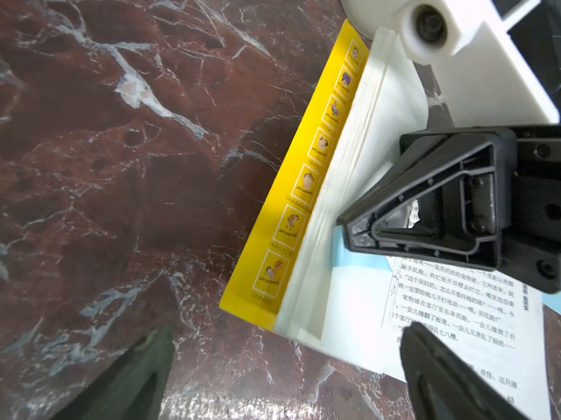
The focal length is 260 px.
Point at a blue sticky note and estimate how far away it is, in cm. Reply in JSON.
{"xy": [560, 302], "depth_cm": 38.8}
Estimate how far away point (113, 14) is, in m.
0.194
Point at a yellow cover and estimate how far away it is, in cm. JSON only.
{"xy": [254, 292], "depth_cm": 14.1}
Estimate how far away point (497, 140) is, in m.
0.120
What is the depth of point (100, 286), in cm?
15.5
